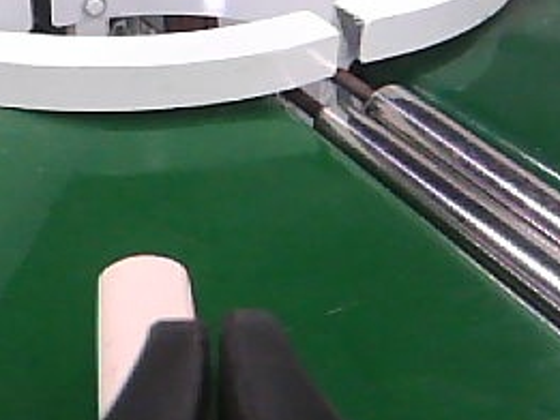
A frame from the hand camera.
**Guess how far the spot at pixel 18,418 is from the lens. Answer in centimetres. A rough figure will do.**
Depth: 44 cm.

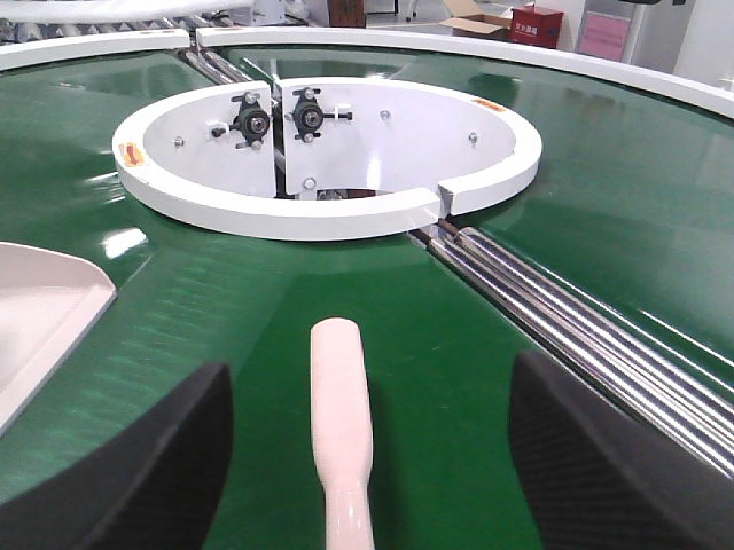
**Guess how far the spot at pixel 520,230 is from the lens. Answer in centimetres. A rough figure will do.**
Depth: 71 cm.

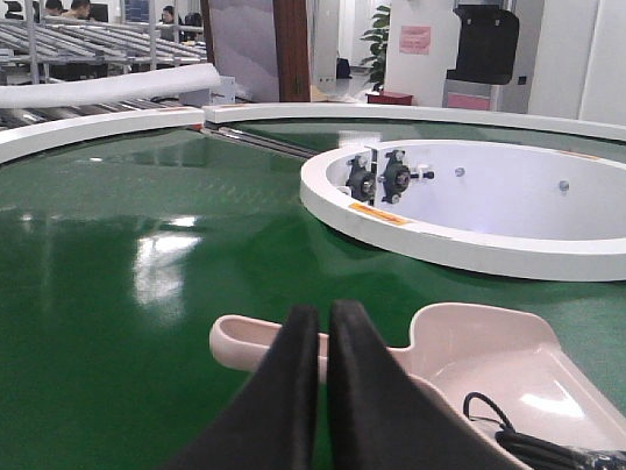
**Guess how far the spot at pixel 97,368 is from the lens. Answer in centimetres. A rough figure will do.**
Depth: 43 cm.

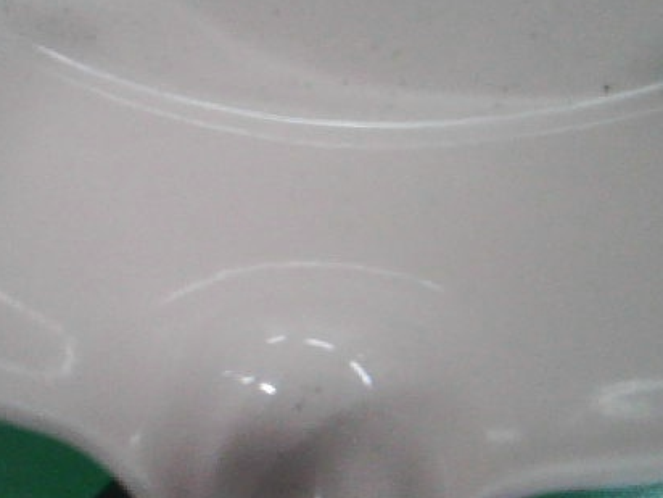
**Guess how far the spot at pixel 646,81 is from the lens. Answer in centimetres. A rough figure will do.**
Depth: 11 cm.

